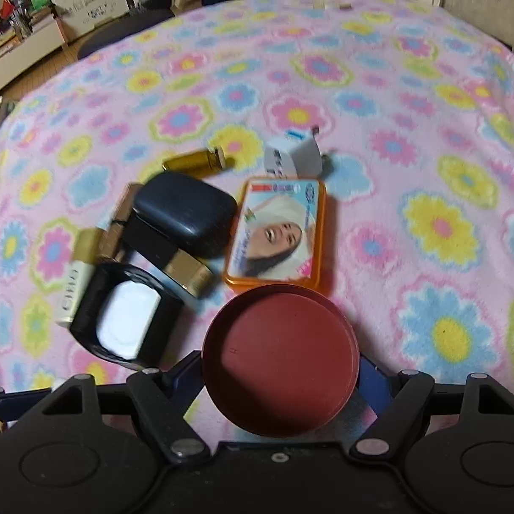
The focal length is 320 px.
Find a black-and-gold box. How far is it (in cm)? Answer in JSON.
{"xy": [181, 262], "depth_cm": 19.6}
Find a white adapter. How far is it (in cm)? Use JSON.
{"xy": [295, 159], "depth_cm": 21.1}
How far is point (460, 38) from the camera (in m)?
0.33
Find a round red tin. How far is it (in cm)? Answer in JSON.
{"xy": [281, 364], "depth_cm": 13.1}
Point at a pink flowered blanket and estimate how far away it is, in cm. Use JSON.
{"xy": [443, 229], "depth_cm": 20.7}
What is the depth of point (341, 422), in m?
0.16
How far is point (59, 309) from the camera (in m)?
0.20
